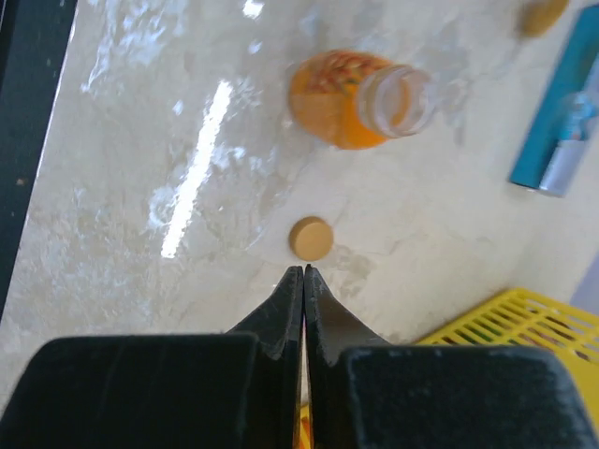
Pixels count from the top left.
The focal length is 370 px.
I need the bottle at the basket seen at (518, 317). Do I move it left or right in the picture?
Right.

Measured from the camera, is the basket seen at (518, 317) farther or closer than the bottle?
Farther.

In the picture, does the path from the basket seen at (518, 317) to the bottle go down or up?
Up.

